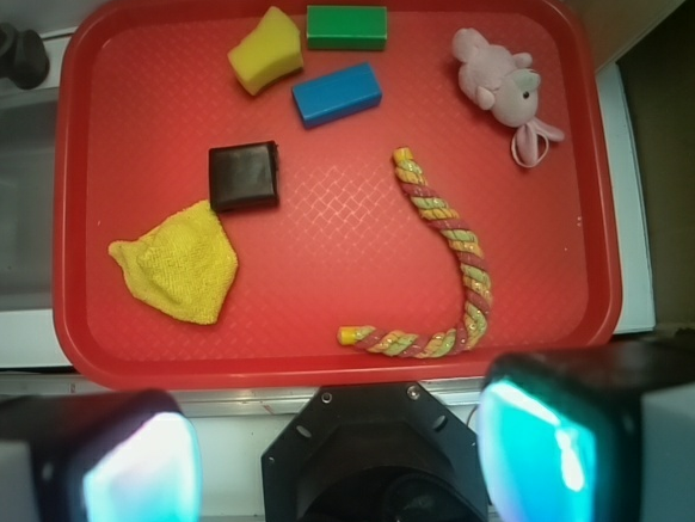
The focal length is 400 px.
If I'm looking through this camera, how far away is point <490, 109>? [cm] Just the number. 32.0
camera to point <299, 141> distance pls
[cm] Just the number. 31.9
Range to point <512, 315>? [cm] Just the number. 30.8
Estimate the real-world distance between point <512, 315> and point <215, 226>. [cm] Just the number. 24.1
